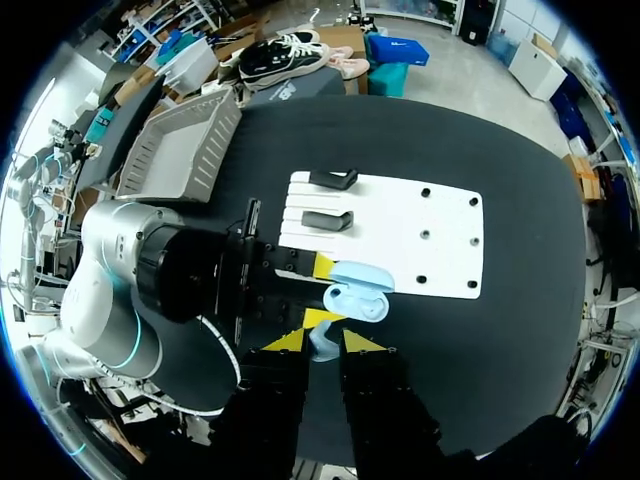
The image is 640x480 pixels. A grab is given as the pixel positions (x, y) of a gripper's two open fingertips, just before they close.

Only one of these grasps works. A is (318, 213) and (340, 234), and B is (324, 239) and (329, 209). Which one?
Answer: B

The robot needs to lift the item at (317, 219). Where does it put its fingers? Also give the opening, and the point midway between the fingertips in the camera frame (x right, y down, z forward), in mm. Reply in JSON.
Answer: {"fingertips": [[327, 239], [331, 209]], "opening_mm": 43, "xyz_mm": [7, -36, 281]}

